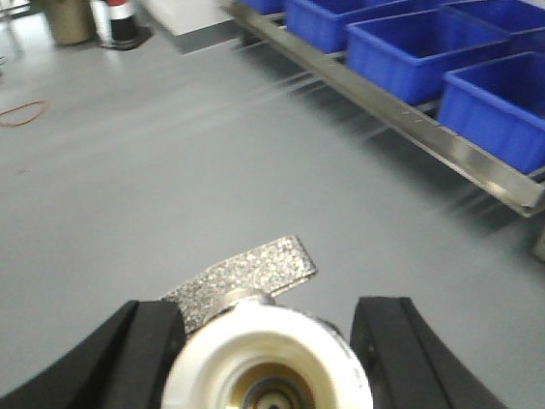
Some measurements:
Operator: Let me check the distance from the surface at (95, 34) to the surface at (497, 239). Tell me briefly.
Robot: Approximately 2.36 metres.
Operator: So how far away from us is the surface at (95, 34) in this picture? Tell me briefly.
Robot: Somewhere near 2.73 metres.
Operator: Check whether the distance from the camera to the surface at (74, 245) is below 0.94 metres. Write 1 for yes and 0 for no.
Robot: 0
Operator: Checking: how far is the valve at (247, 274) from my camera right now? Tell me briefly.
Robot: Roughly 0.26 metres.
